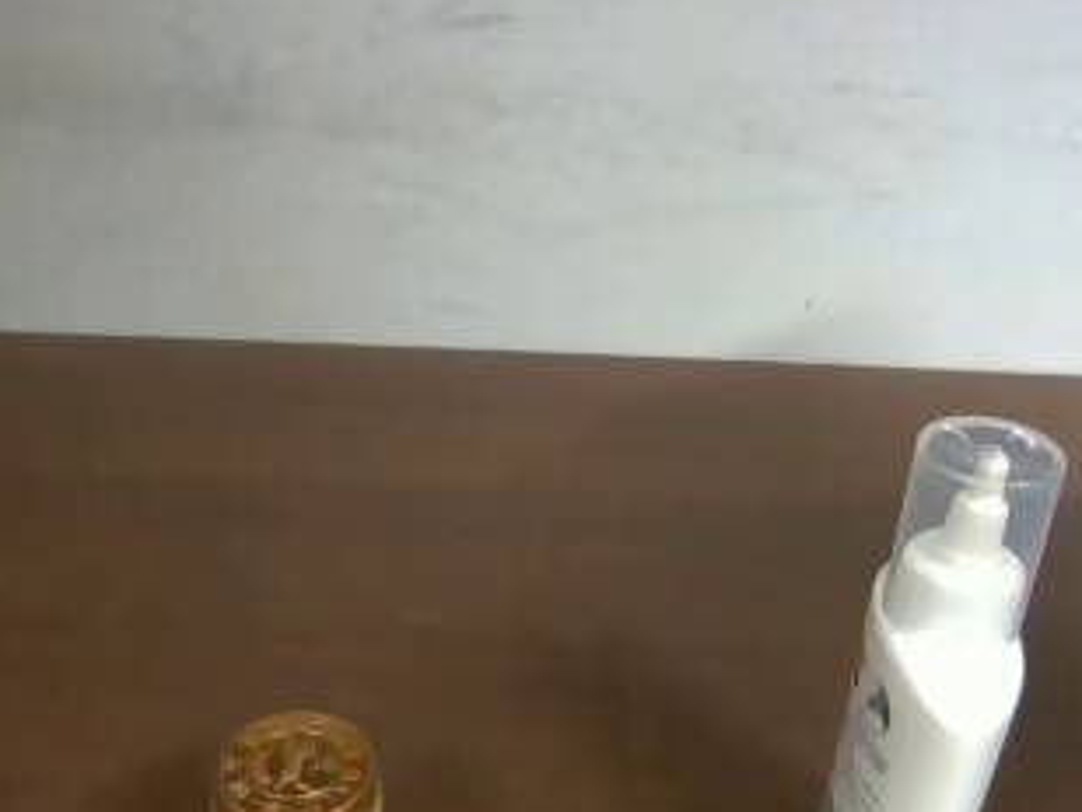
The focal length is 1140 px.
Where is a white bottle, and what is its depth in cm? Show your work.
Pixel: (943, 663)
Edges: (855, 680), (1009, 716)
Apparent size = √((1009 - 855)² + (716 - 680)²) = 158 px
True size ≈ 3.3 cm
Depth = focal length · true size / apparent size = 1140 · 3.3 / 158 = 23.8 cm
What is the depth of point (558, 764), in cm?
35.3
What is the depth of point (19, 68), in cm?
57.4
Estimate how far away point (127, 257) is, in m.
0.62
